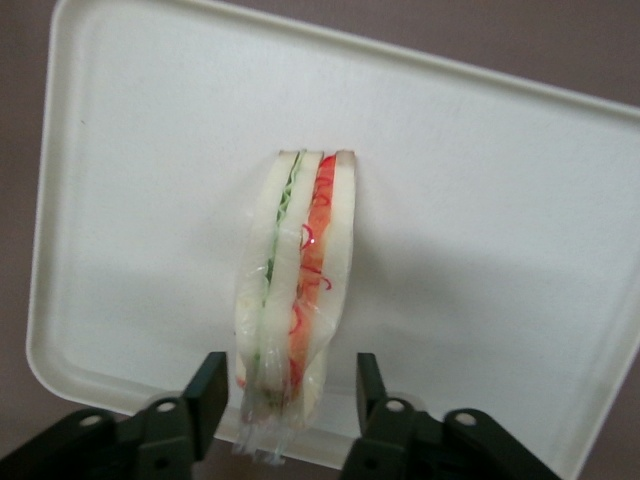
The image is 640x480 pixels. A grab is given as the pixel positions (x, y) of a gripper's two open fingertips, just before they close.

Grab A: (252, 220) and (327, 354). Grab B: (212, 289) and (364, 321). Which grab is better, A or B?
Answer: B

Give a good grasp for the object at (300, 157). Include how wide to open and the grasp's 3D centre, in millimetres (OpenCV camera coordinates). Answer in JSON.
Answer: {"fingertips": [[215, 288], [365, 314]], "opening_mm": 73, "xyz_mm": [-16, 27, 186]}

